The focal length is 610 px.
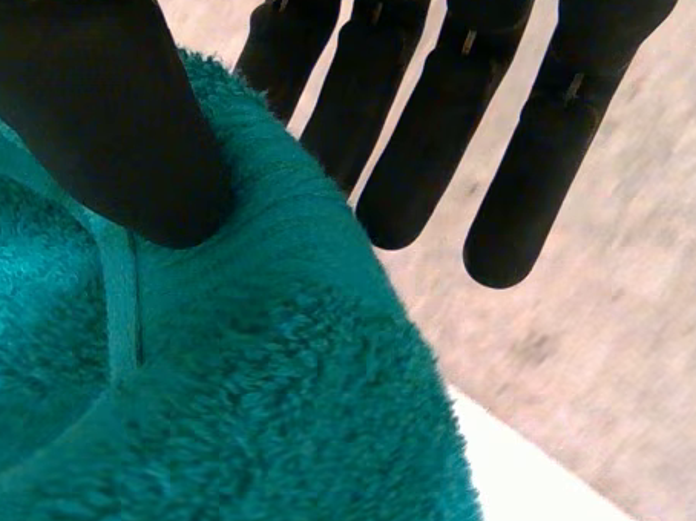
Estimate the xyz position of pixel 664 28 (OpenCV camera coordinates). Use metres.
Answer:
(0.220, -0.162, 0.432)

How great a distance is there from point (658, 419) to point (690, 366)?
0.046 meters

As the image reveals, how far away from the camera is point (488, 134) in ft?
1.619

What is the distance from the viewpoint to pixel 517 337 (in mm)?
497

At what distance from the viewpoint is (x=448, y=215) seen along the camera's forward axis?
1.677 ft

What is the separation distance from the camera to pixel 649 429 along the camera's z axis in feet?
1.526

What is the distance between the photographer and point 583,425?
0.484 m

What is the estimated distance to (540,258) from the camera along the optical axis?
0.484 metres

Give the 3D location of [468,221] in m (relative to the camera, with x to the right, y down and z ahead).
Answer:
(0.098, -0.032, 0.505)

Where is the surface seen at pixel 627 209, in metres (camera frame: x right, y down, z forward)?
(0.204, -0.038, 0.454)

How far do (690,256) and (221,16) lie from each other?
1.517 ft

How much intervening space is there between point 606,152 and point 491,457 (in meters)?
0.241

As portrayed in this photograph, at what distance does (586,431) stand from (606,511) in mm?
59

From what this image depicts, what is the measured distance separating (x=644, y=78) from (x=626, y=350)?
0.198 m

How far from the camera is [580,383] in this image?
48.2cm

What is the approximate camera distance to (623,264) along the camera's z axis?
46.0 cm

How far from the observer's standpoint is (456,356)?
517 mm

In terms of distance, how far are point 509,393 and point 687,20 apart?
0.301m
